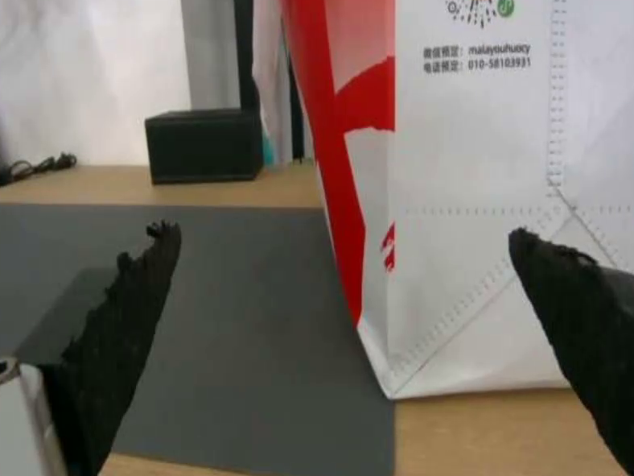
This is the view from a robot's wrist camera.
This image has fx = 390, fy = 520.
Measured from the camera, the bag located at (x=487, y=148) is 0.220 metres away.
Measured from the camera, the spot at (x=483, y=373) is 0.249 metres away.
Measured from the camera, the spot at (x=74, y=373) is 0.073 metres away.
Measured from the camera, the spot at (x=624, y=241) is 0.229 metres away.
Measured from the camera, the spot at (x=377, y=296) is 0.253 metres away.
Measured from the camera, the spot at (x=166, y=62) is 0.847 metres away.
